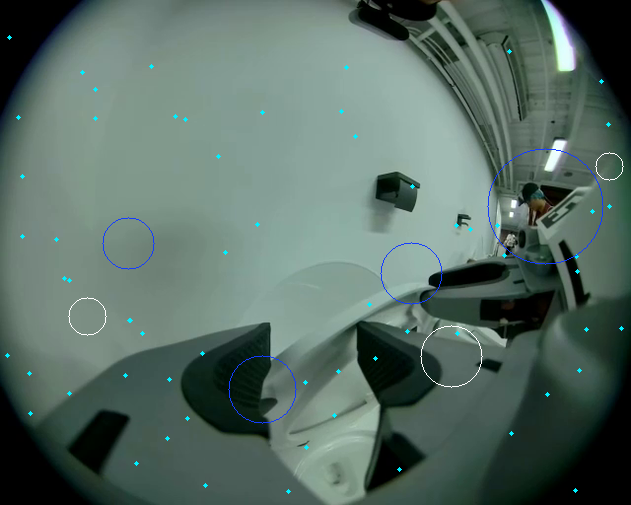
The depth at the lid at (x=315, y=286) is 8.5 inches.
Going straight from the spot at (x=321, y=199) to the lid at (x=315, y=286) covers 13.7 inches.
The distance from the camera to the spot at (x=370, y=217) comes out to 22.7 inches.
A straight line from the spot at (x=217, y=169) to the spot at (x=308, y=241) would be 13.8 inches long.
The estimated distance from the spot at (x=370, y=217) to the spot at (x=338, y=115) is 16.1 inches.
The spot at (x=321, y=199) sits 18.9 inches from the camera.
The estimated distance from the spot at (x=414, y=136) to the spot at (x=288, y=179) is 29.7 inches.
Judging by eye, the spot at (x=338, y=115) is 16.6 inches from the camera.
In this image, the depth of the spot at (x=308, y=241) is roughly 19.5 inches.
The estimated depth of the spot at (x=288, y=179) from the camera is 16.6 inches.
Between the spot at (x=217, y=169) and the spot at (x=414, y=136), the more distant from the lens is the spot at (x=414, y=136).
